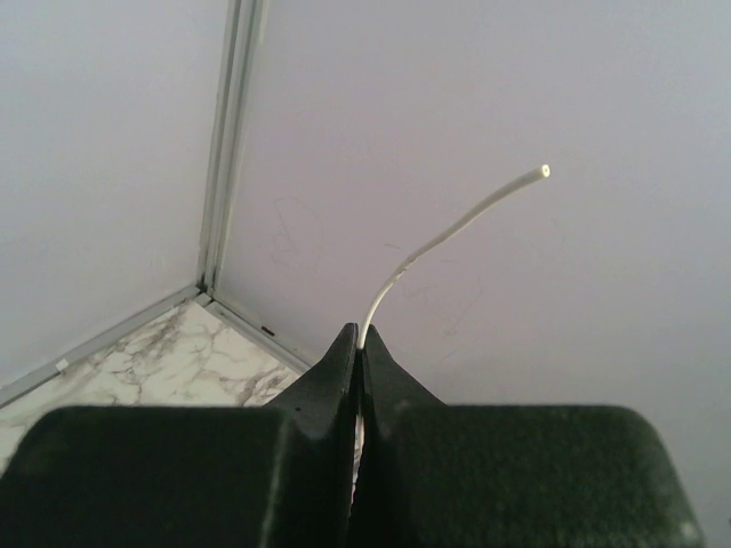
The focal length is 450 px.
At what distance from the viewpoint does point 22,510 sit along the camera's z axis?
0.029m

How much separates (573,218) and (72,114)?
23.16 inches

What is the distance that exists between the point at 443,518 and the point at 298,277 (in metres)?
0.759

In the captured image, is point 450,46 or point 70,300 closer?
point 450,46

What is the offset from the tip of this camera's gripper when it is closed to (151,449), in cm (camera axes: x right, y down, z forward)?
(-0.9, -0.5, -11.8)

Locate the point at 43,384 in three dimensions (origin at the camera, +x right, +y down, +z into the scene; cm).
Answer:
(-44.2, 14.9, 60.8)

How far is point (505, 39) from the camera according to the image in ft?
1.595

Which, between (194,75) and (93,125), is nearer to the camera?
(93,125)

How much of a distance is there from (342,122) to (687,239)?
0.442m

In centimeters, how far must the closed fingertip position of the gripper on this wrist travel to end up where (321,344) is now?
68.0

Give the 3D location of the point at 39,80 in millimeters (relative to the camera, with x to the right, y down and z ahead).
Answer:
(-331, -198, 450)

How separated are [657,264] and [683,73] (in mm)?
201

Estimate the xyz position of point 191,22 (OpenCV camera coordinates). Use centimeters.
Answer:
(-22.1, -32.3, 56.4)

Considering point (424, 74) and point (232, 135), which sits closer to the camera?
point (424, 74)

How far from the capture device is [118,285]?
697 mm

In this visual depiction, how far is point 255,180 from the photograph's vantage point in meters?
0.736

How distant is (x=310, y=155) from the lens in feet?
2.186

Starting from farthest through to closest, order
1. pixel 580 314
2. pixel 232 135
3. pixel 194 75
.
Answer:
pixel 232 135 → pixel 194 75 → pixel 580 314

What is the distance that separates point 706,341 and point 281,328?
65.1cm

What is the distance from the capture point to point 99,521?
2.9 centimetres

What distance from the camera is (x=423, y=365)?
2.391 feet

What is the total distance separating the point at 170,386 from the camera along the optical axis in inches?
26.05

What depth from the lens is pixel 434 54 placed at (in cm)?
52.7

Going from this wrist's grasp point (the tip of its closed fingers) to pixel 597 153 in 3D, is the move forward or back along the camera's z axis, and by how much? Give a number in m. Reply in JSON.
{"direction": "forward", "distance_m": 0.340}

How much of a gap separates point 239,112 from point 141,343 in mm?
394

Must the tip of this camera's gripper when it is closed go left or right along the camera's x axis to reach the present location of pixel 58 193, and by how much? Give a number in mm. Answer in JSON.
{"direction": "left", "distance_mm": 362}

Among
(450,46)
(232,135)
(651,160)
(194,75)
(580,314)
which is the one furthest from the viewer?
(232,135)
